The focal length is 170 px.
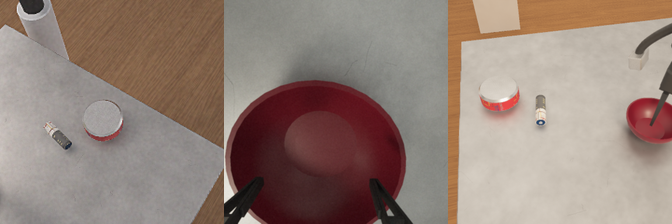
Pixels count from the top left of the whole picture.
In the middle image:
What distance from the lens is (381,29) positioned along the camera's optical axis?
12.0cm

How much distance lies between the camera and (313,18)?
0.387 ft

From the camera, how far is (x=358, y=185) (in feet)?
0.441

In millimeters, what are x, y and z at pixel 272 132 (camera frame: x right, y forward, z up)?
(-47, 127, -15)

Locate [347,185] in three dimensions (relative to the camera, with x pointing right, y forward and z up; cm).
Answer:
(0.9, 13.9, -6.0)

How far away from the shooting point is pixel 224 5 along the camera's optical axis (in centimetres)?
11.5

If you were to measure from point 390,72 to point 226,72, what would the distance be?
0.122 meters

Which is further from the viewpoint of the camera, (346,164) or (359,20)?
(346,164)

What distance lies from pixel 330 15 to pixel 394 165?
11.0 centimetres

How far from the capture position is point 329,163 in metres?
0.141

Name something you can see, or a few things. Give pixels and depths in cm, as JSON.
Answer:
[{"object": "bowl", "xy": [315, 154], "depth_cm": 13.9}]

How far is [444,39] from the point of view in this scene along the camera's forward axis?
12.2cm

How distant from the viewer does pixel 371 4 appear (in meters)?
0.116

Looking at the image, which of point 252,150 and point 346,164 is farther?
point 346,164

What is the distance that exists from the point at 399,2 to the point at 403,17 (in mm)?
11

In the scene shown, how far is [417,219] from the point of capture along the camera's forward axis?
16.2 cm
